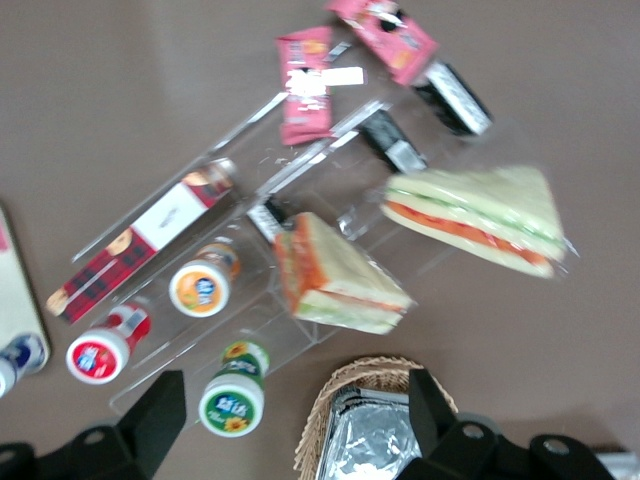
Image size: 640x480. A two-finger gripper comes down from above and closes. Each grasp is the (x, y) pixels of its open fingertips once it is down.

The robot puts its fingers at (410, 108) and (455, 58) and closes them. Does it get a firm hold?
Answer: Yes

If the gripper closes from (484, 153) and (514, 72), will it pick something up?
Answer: No

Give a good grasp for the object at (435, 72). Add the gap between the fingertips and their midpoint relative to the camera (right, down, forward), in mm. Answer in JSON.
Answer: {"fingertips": [[420, 125], [474, 76]], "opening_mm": 70, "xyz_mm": [125, -141, 388]}

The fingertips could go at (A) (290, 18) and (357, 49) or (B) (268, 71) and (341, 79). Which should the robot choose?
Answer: B

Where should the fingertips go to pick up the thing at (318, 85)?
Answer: [[277, 90], [335, 88]]

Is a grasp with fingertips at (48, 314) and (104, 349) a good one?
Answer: No

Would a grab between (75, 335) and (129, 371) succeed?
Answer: Yes

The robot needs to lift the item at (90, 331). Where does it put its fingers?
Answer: [[81, 322], [136, 367]]

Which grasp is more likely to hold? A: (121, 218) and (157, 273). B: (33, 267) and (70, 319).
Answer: A

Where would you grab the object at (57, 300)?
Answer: [[122, 225], [160, 264]]

